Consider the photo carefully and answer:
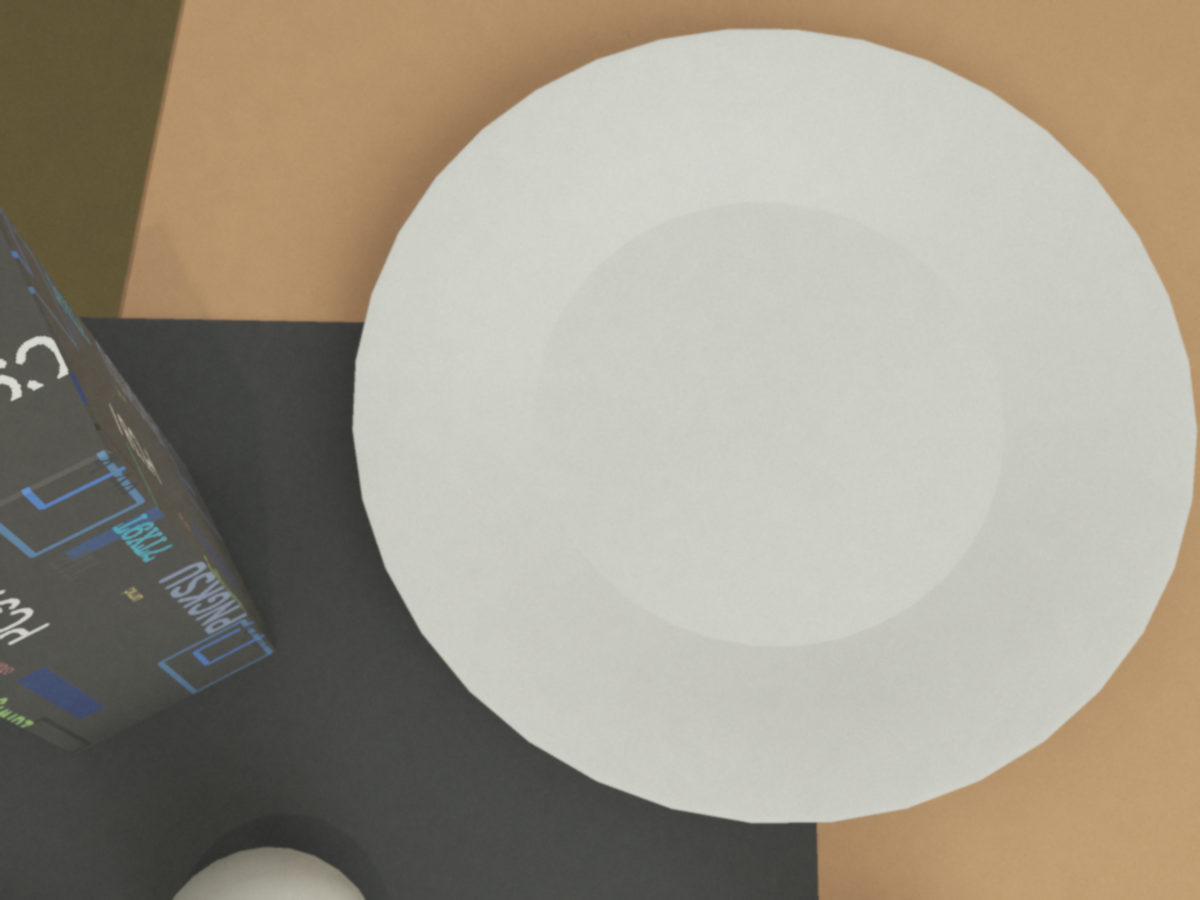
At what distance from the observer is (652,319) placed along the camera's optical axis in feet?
1.868

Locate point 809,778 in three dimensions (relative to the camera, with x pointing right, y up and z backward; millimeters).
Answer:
(62, -97, -508)

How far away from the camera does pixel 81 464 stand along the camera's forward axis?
1.142ft

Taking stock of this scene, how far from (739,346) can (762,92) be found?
0.292ft

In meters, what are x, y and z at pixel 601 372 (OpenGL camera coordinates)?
(0.000, 0.025, -0.563)

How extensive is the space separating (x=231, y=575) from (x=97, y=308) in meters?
0.946

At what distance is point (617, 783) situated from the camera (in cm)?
50.3

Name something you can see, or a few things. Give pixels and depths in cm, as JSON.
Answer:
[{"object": "plate", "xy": [774, 426], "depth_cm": 55.8}]

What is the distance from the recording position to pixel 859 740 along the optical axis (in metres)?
0.515

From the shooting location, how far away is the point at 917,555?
0.545 metres

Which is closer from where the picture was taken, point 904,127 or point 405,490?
point 405,490

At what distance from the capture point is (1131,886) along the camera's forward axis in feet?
1.699

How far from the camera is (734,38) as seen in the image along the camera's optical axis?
58.2cm

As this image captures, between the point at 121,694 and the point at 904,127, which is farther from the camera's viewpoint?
the point at 904,127

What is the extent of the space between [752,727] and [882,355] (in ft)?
0.435

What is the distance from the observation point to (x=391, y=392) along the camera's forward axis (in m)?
0.544

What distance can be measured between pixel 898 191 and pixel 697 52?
3.25 inches

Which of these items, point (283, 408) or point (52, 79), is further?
point (52, 79)
